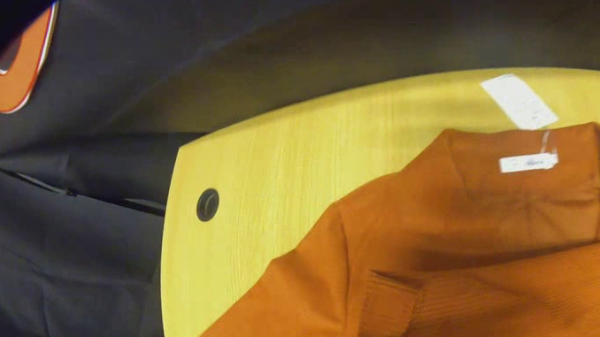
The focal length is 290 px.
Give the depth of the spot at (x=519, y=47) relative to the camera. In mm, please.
roughly 210 millimetres
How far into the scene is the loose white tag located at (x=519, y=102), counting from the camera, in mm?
roughly 239 millimetres
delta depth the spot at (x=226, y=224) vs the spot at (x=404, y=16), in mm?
roughly 187 millimetres
